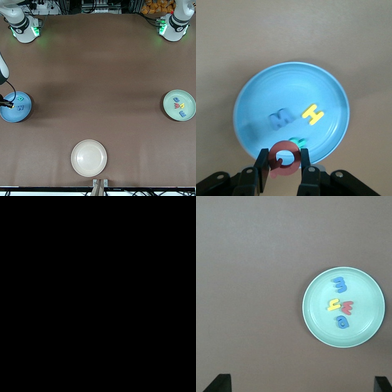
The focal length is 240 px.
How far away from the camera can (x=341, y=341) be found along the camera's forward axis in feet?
1.971

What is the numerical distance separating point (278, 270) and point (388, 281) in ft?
0.907

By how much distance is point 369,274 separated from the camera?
1.924 ft

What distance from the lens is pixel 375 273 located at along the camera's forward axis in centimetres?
58.4

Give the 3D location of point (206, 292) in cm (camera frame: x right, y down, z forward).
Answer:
(-22.5, -0.4, 65.5)

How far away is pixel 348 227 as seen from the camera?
0.582 metres

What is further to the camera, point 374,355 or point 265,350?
point 265,350

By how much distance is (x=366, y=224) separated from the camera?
575mm

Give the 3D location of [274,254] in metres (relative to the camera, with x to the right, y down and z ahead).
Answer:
(-0.047, -0.099, 0.617)

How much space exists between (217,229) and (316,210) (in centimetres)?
25.4

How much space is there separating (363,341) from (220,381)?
49.4cm

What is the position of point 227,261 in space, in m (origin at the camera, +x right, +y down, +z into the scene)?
(-0.168, -0.082, 0.637)

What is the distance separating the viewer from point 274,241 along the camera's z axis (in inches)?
24.13

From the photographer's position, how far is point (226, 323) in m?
0.656

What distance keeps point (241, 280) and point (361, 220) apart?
337mm

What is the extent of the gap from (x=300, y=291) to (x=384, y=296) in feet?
0.697

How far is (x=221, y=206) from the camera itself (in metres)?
0.623

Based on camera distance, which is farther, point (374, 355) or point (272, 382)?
point (272, 382)

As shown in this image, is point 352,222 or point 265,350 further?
point 265,350

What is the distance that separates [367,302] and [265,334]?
27.6 centimetres

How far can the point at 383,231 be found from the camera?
570 millimetres
